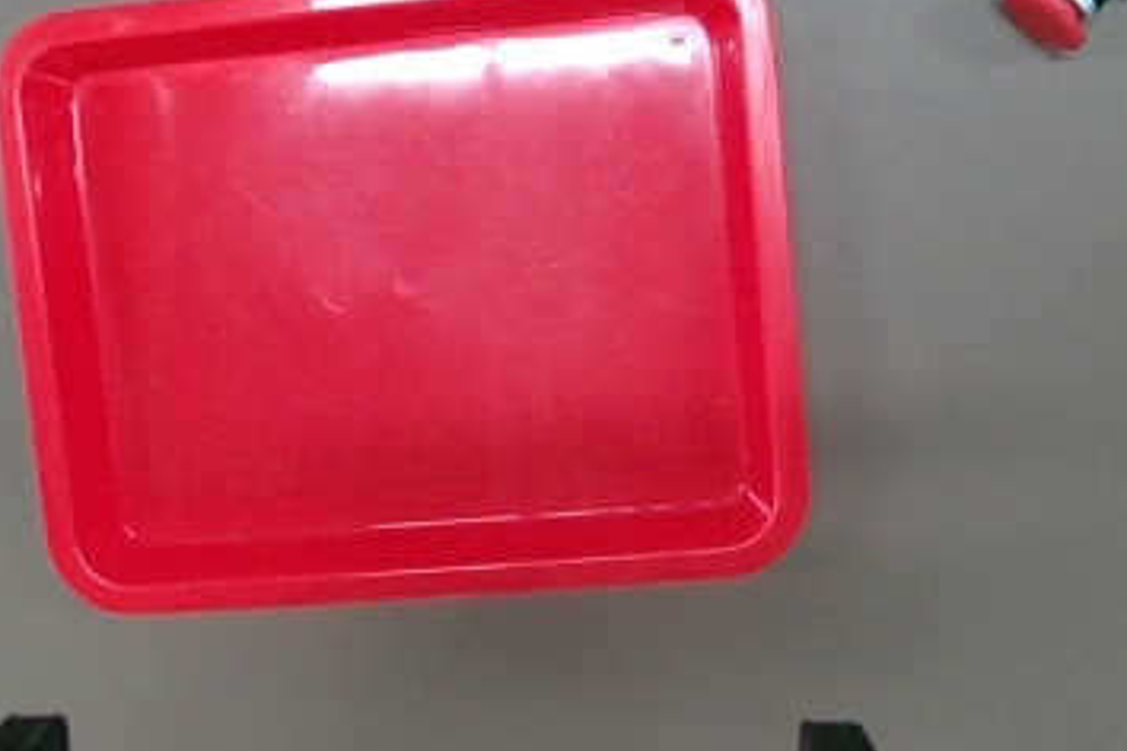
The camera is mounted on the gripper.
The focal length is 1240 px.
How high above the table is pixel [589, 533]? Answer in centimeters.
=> Its height is 1.6 cm.
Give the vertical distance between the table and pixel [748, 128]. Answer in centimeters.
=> Its height is 2.6 cm.
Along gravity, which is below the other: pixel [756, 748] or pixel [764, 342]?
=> Pixel [756, 748] is lower.
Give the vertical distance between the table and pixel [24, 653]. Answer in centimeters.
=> Its height is 0.0 cm.
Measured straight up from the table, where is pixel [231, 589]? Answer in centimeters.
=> Its height is 3.2 cm.
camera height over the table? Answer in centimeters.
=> The camera is at 54.3 cm.
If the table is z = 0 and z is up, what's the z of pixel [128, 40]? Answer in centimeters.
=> Its height is 2.5 cm.
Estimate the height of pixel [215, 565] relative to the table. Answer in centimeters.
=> Its height is 2.2 cm.
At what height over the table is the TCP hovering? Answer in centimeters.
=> The tips are 38.9 cm up.
